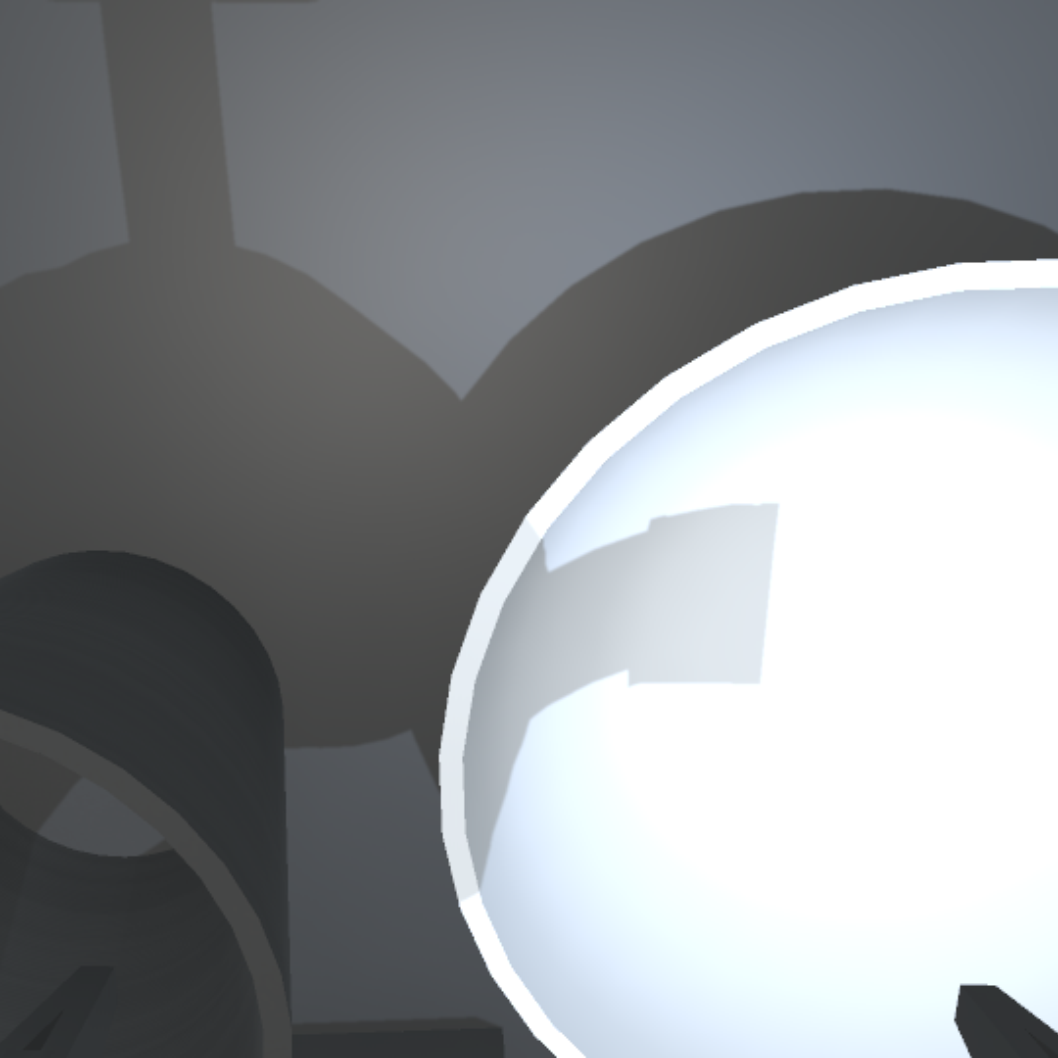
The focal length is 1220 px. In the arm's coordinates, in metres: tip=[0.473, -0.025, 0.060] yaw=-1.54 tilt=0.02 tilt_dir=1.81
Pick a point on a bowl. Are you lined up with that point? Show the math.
Bowl: at (812, 688)
Where the gripper would land: (515, 749)
Error right in the picture ≈ 0.047 m
Error up in the picture ≈ 0.002 m
Picture right, in the arm's axes = (cos(yaw), sin(yaw)) = (cos(-1.54), sin(-1.54)) = (0.031, -1.000)
Picture up, in the arm's axes = (-sin(yaw), cos(yaw)) = (1.000, 0.031)
Move = error right × picture right + error up × picture up = 0.047 × (0.031, -1.000) + 0.002 × (1.000, 0.031) = (0.003, -0.047) m
Target = tip + move = (0.473, -0.025) + (0.003, -0.047) = (0.476, -0.072) m
Distance to move = √(0.003² + (-0.047)²) = 0.047 m
Lined up (within 0.02 m)? 0.047 ≥ 0.02, so no
